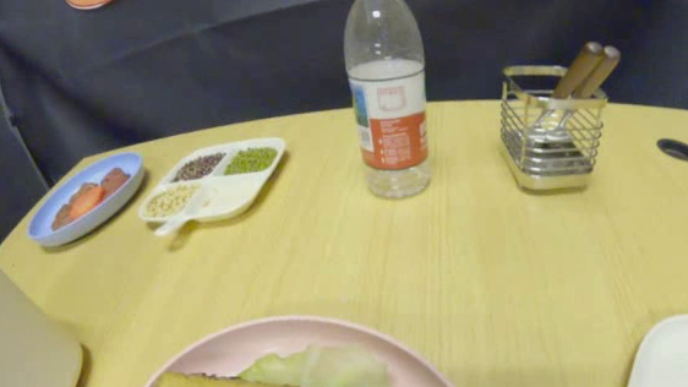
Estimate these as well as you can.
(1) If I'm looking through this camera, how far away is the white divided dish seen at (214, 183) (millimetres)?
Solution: 439 millimetres
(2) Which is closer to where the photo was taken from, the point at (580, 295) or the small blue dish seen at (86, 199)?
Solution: the point at (580, 295)
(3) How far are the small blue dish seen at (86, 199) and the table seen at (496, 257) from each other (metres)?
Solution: 0.520 metres
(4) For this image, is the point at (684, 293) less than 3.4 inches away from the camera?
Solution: no
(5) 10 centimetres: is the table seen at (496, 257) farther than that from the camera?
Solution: yes
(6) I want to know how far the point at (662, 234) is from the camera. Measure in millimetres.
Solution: 257 millimetres
